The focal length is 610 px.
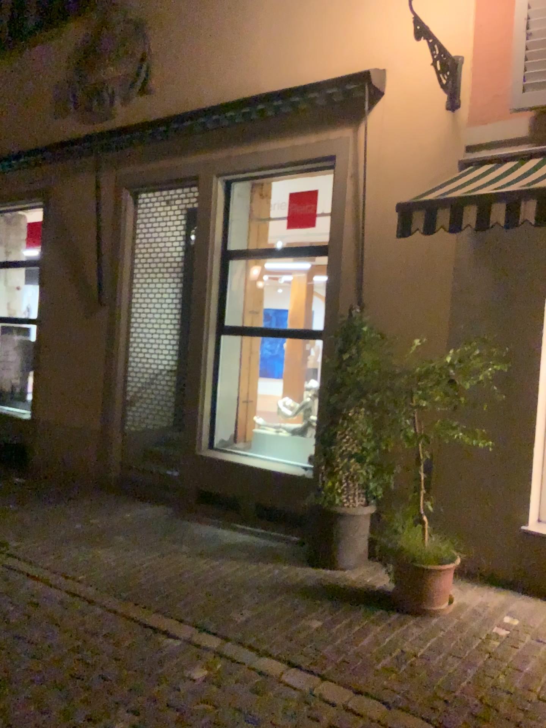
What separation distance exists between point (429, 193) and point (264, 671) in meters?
3.08

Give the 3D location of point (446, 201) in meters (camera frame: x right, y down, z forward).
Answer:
(1.09, -0.96, 3.83)

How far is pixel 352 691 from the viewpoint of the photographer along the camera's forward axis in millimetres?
3219

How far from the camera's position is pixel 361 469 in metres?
4.18

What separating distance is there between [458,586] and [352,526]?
3.91 feet

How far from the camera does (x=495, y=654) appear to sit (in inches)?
141

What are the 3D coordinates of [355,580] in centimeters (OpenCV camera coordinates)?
(59, 158, 433)

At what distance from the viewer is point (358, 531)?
4238 mm

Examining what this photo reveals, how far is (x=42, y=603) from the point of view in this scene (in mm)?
4160

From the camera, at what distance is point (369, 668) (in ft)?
11.3

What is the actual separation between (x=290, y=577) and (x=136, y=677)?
157 centimetres

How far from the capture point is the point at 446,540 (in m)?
4.32

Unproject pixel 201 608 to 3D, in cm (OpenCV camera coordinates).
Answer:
(-47, 170, 412)

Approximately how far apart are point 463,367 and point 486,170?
4.65 ft

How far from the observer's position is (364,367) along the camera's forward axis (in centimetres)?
443

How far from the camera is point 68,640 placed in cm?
364
